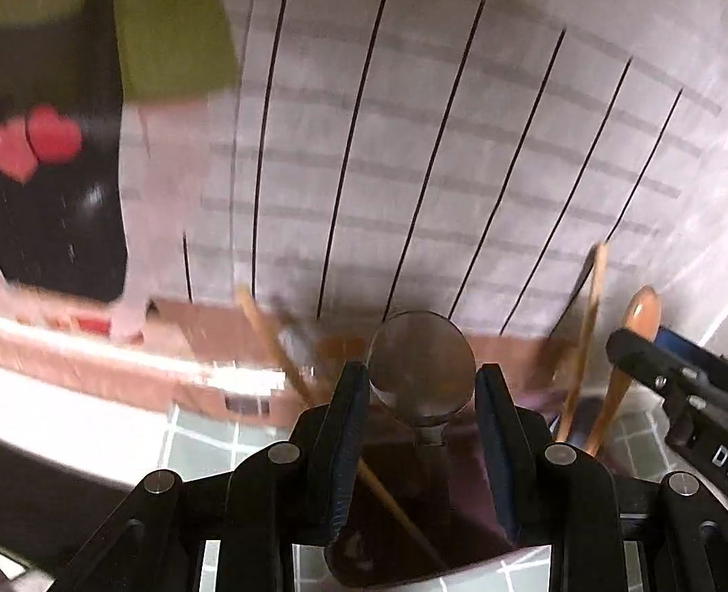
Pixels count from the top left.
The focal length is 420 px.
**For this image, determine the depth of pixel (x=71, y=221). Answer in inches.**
It's about 8.0 inches away.

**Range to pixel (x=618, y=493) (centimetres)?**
Looks like 6.5 centimetres.

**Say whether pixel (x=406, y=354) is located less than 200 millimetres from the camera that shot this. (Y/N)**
Y.

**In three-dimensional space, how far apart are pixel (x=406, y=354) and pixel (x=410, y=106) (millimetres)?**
Close to 111 millimetres.

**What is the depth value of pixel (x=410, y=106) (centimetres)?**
Pixel (x=410, y=106) sits about 17.2 centimetres away.

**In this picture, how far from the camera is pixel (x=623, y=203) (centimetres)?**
Around 20.5 centimetres.

